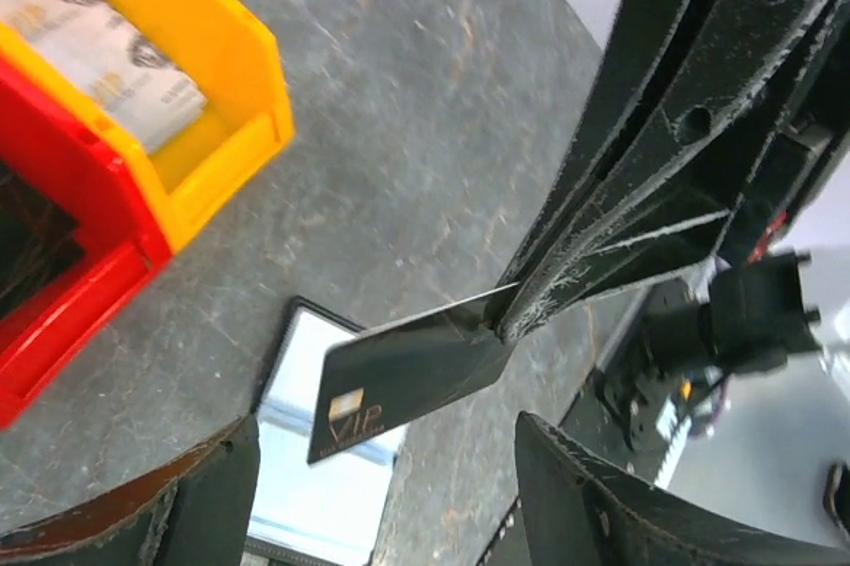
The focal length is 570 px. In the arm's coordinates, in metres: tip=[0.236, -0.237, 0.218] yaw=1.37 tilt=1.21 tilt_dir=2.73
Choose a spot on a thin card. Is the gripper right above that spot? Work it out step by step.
Thin card: pixel (415, 364)
Spot straight below the gripper: (343, 439)
Gap right in the picture ≈ 0.016 m
Gap up in the picture ≈ 0.021 m
Picture right, in the arm's axes = (cos(yaw), sin(yaw)) = (cos(1.37), sin(1.37)) = (0.199, 0.980)
Picture up, in the arm's axes = (-sin(yaw), cos(yaw)) = (-0.980, 0.199)
Move = gap right · picture right + gap up · picture up = 0.016 · (0.199, 0.980) + 0.021 · (-0.980, 0.199) = (-0.017, 0.020) m
Target = tip + move = (0.236, -0.237) + (-0.017, 0.020) = (0.219, -0.217) m
Length of the move = √((-0.017)² + 0.020²) = 0.026 m
Lined up (within 0.02 m)? 0.026 ≥ 0.02, so no
